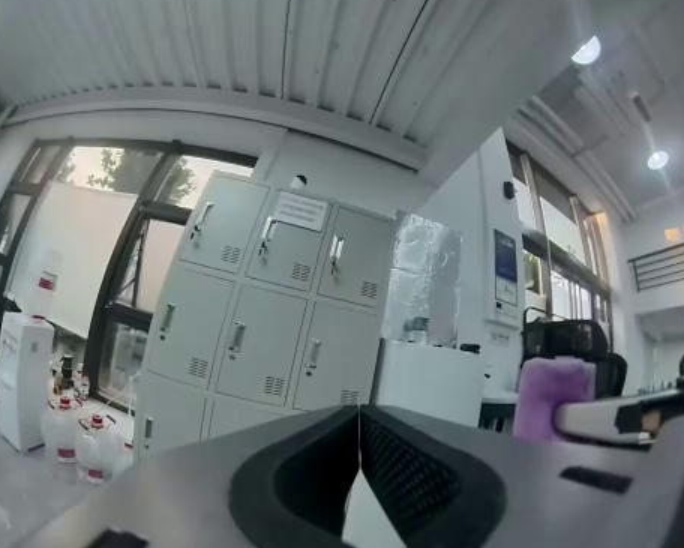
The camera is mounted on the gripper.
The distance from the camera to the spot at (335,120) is five feet.
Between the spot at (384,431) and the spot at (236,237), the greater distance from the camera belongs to the spot at (236,237).
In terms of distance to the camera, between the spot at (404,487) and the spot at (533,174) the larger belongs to the spot at (533,174).
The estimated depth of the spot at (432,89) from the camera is four feet.
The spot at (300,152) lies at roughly five feet from the camera.
